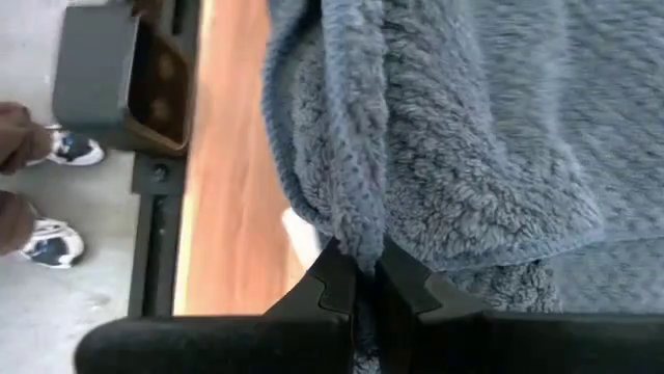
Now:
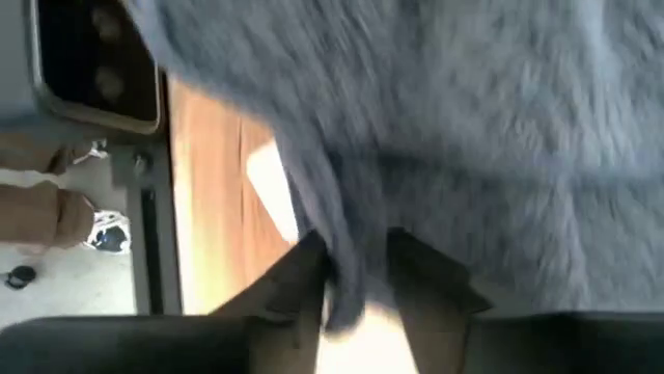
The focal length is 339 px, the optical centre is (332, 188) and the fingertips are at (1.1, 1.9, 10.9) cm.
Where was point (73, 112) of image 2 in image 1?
[129, 125]
